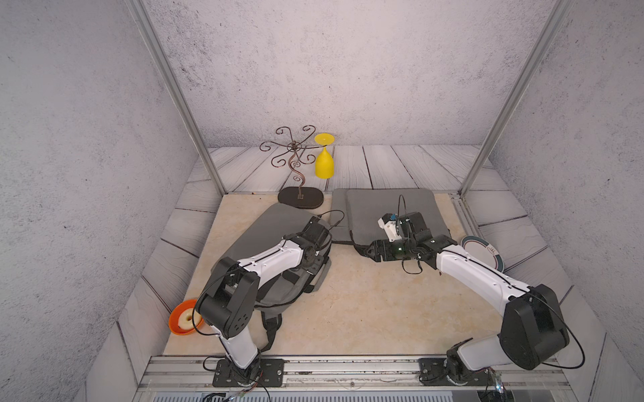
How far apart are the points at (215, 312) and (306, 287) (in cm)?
43.5
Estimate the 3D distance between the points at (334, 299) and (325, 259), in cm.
14.8
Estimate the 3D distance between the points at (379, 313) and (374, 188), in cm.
61.0
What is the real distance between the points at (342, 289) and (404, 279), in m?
0.231
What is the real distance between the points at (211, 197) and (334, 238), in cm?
61.6
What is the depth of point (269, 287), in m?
0.856
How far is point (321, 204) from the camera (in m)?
1.186
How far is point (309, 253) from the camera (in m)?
0.673
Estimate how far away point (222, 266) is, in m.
0.497
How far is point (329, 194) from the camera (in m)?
1.233
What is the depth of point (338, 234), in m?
1.042
